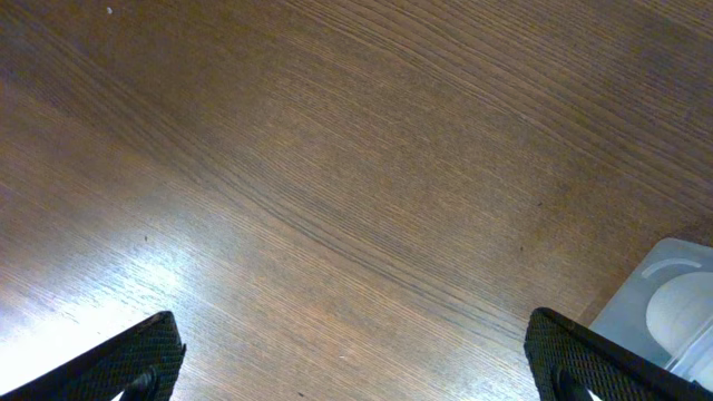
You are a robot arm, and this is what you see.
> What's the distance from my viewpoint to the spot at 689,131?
25.8 cm.
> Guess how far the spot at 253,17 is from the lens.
29.2 cm.
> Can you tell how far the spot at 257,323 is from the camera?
33.6 cm.
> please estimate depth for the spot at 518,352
30.3 cm.
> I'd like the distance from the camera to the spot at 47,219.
35.4 cm.
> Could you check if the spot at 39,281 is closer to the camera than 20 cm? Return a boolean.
False
